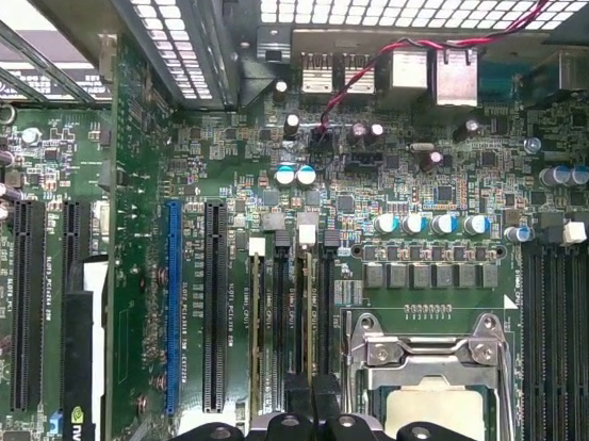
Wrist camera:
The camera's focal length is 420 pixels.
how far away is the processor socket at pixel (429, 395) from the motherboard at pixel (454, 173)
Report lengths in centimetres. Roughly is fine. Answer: 10 centimetres
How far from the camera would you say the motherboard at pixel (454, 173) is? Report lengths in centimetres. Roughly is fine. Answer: 20 centimetres
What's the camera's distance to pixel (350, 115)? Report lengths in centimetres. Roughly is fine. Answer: 19 centimetres
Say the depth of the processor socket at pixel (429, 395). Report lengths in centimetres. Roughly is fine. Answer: 18 centimetres
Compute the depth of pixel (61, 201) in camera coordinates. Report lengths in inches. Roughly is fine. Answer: 7 inches
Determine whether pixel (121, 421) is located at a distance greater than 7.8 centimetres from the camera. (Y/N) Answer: Y
